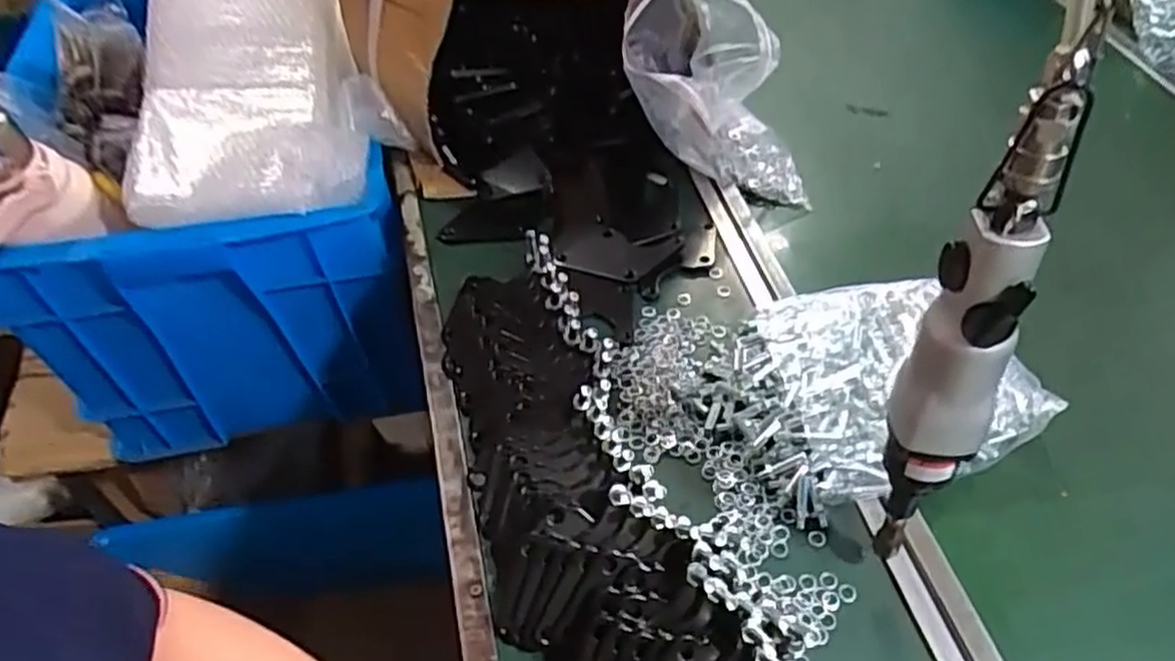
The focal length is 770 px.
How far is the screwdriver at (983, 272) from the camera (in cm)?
38.9
